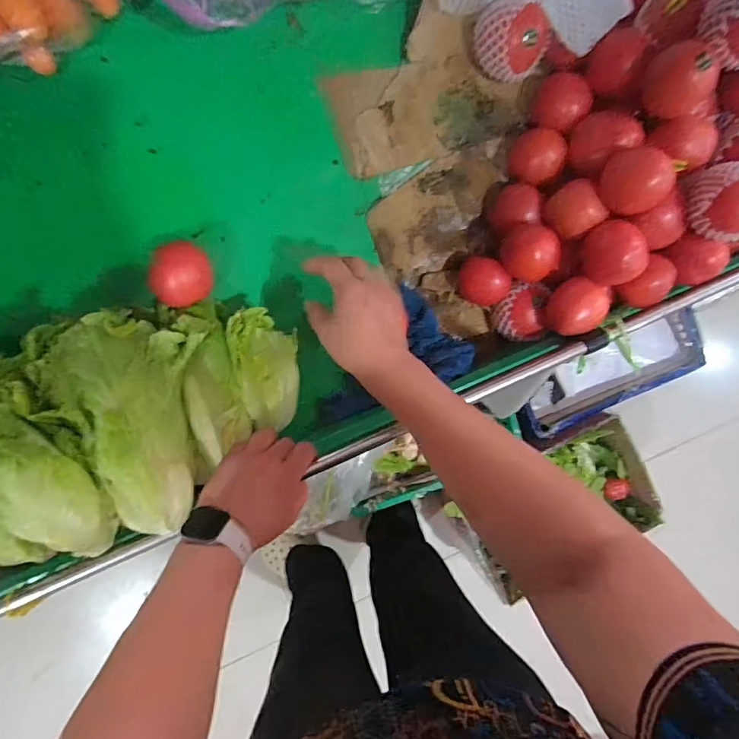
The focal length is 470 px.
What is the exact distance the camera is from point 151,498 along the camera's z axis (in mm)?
445

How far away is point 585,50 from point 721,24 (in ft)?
0.403

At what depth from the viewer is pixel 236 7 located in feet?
1.489

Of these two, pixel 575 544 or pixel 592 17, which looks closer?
pixel 575 544

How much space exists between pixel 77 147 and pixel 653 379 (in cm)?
124.2

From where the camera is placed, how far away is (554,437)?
1.108 meters

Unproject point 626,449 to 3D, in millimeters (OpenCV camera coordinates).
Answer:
(640, 200, 1165)

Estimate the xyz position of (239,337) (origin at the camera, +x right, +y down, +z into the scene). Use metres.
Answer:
(-0.140, -0.034, 0.503)

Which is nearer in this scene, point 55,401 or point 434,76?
point 55,401

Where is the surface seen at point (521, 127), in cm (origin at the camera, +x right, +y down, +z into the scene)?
(19.1, -30.4, 58.7)

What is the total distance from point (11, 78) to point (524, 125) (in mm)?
567

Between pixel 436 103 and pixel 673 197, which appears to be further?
pixel 436 103

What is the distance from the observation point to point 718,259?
0.551 metres

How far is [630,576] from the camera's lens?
0.306 meters

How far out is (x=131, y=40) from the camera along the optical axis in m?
0.482

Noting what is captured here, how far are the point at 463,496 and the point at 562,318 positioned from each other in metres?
0.275

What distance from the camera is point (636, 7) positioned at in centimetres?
52.3

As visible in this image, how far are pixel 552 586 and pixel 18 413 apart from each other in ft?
1.485

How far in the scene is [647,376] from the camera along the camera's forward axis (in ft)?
3.755

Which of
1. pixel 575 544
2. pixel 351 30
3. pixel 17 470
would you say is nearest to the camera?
pixel 575 544

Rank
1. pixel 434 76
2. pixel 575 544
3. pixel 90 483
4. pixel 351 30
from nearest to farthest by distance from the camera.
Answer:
pixel 575 544
pixel 90 483
pixel 351 30
pixel 434 76

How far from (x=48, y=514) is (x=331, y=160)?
47.7cm

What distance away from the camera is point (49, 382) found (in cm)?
42.6
